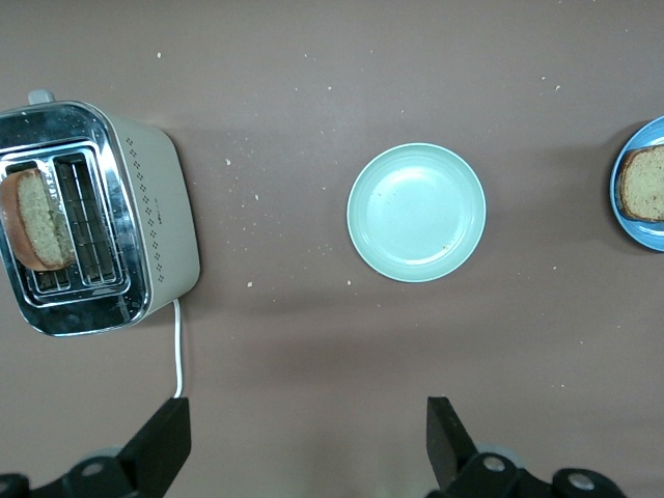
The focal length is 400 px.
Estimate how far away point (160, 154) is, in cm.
51.6
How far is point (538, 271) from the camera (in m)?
0.607
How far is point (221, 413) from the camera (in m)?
0.649
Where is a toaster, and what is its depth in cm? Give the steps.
Position in the image: (109, 168)
Edge pixels: (76, 102), (111, 328)
Apparent size = sqrt((111 - 76)**2 + (328 - 102)**2) = 229 px
True size ~ 24.0 cm
Depth = focal length * true size / apparent size = 400 * 24.0 / 229 = 41.9 cm
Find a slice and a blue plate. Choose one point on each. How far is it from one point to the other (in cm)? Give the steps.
Slice: at (35, 228), depth ~ 39.1 cm
Blue plate: at (416, 213), depth ~ 59.1 cm
Offset across the image ~ 41.5 cm
Depth offset = 59.1 - 39.1 = 20.0 cm
Total distance = sqrt(offset across the image**2 + depth offset**2) = sqrt(41.5**2 + 20.0**2) = 46.1 cm
